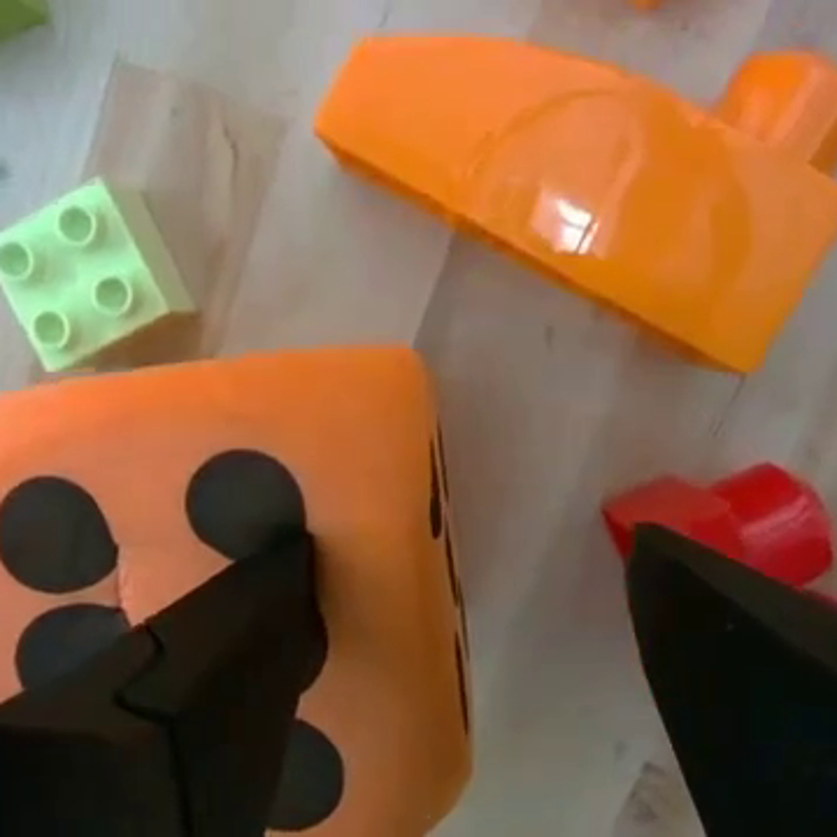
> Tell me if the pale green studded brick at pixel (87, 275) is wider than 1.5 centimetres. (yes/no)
yes
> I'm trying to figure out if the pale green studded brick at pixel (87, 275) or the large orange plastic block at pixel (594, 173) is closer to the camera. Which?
large orange plastic block
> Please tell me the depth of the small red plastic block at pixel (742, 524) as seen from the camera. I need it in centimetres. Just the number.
14.7
